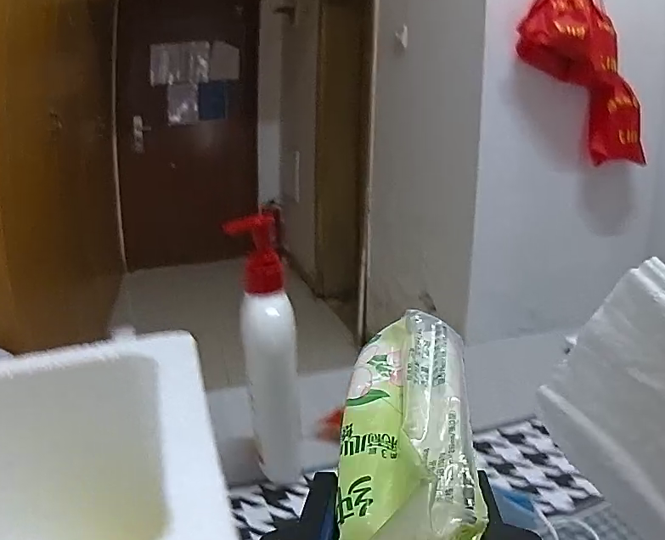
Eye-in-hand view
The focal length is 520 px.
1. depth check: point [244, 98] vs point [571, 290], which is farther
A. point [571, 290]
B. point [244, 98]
B.
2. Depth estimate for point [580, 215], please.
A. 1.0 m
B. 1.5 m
B.
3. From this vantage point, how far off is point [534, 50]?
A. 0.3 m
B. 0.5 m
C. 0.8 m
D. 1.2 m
D.
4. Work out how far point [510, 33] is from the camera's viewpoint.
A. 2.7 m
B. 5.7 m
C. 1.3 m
C.
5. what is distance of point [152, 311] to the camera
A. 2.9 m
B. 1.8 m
A.
